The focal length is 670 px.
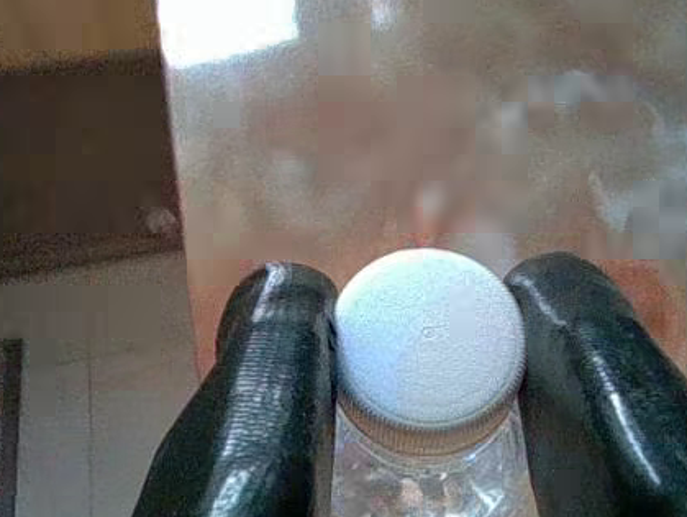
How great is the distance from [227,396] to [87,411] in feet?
3.340

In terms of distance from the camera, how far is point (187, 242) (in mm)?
264

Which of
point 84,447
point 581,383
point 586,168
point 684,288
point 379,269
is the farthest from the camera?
point 84,447

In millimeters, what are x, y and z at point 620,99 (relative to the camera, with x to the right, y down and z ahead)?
(128, -73, 298)

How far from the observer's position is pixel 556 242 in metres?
0.260

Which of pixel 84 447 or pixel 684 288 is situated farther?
pixel 84 447

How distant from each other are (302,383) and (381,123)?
0.234 metres

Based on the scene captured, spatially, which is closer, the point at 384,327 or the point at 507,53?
the point at 384,327

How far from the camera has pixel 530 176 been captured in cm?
27.6

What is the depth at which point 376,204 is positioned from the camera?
271 millimetres

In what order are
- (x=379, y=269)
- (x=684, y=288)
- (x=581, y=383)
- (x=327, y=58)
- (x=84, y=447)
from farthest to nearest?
1. (x=84, y=447)
2. (x=327, y=58)
3. (x=684, y=288)
4. (x=379, y=269)
5. (x=581, y=383)

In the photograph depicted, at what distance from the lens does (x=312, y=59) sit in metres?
0.312

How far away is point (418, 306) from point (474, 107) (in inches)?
8.79

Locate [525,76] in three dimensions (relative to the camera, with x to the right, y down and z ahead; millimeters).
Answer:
(86, -85, 306)

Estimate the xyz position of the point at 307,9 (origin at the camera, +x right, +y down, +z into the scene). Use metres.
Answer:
(-0.018, -0.124, 0.330)

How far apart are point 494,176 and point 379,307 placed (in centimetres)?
19.8

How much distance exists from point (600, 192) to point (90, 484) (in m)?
0.884

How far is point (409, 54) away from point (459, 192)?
8.2cm

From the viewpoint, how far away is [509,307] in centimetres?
9.2

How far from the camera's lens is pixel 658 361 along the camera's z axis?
7.0 cm

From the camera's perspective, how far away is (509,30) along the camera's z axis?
32.1cm

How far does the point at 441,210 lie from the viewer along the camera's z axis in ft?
0.882

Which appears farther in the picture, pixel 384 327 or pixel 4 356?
pixel 4 356
